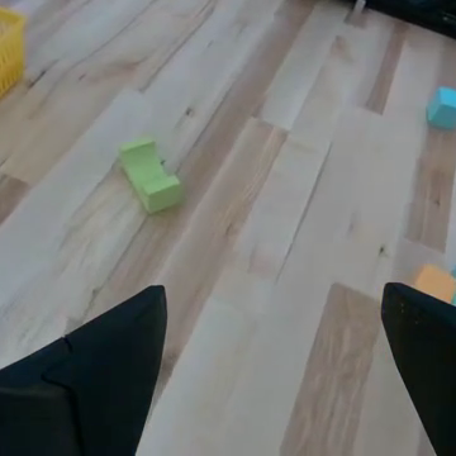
(1) Scrolling through this picture from its lower end, which of the notched light green block seen at (158, 188) or the orange block seen at (437, 284) do you come across first?
(a) the orange block
(b) the notched light green block
Solution: (a) the orange block
(2) With the camera turned upside down around its lens axis, which side of the orange block seen at (437, 284) would the notched light green block seen at (158, 188) be on, right or left?
(a) right
(b) left
Solution: (a) right
(3) To centre the orange block seen at (437, 284) in the next shot, should the wrist yaw left or right?
(a) right
(b) left
Solution: (a) right
(4) On which side of the notched light green block seen at (158, 188), right or left as the camera sees it, should a brace go so it doesn't tip when the gripper pulls it sideways?
(a) left
(b) right
Solution: (b) right
